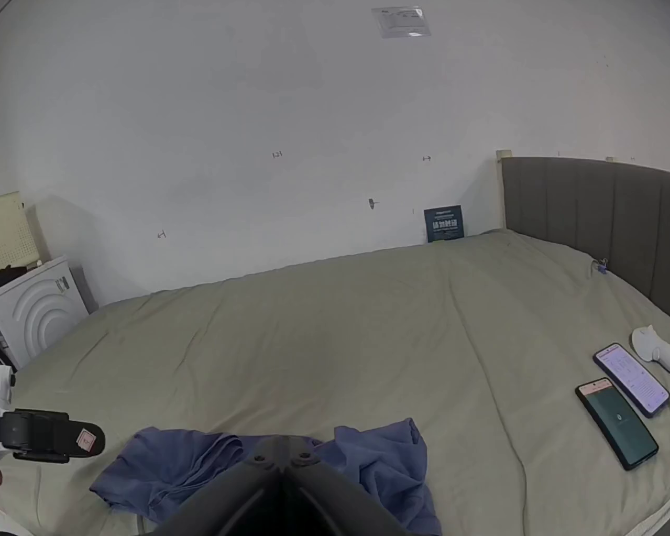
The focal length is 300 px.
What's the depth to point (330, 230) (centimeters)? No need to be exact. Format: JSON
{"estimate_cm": 128}
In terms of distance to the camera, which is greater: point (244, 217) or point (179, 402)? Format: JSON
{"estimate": "point (244, 217)"}
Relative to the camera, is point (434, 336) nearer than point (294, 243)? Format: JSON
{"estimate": true}
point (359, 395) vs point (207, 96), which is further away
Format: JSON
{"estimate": "point (207, 96)"}
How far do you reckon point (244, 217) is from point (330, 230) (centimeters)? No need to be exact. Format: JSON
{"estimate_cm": 38}
